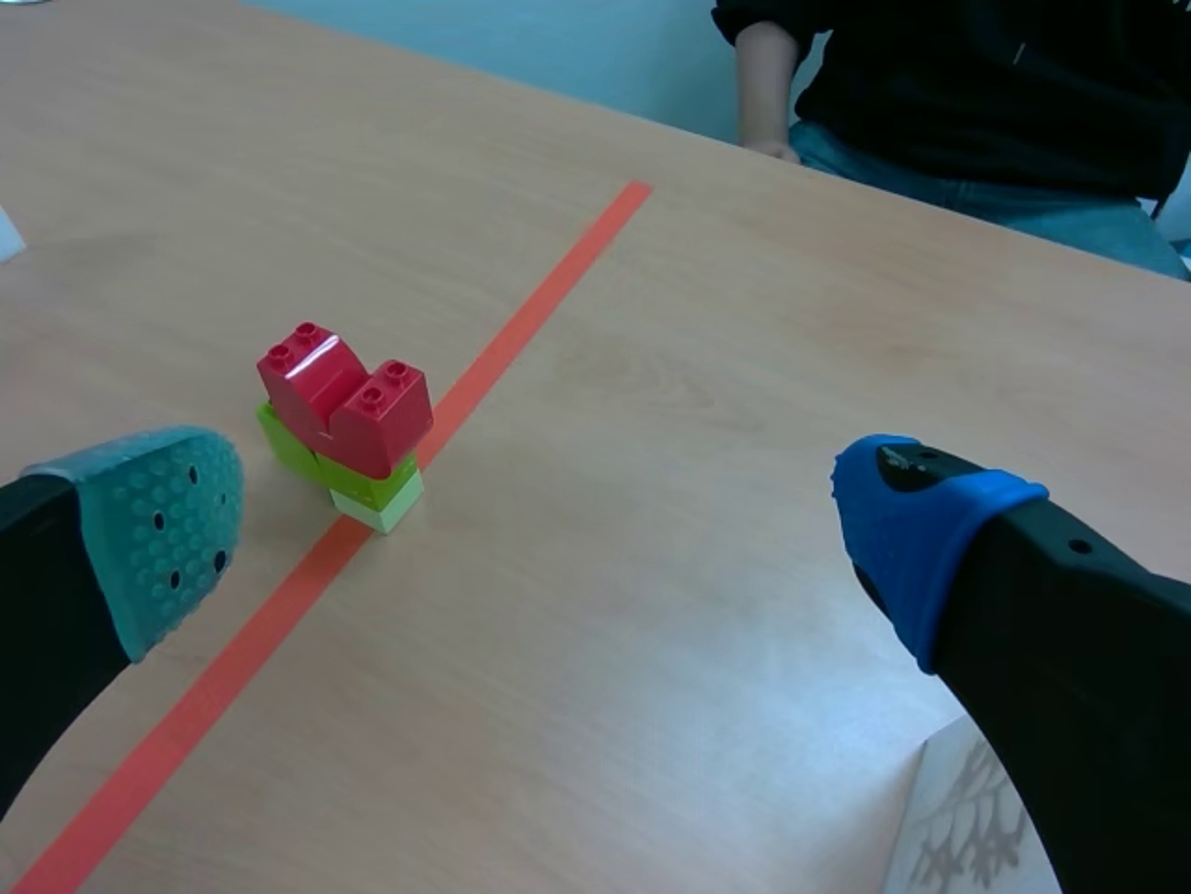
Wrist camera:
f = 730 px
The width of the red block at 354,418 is 1.7 inches.
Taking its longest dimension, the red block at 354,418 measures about 2.9 inches.
